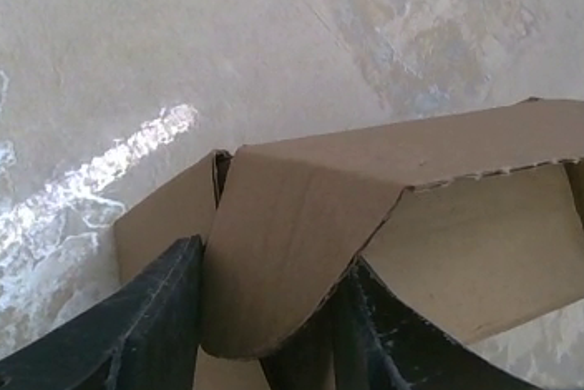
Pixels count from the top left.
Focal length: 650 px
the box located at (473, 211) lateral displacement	5 centimetres right
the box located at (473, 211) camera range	17 centimetres
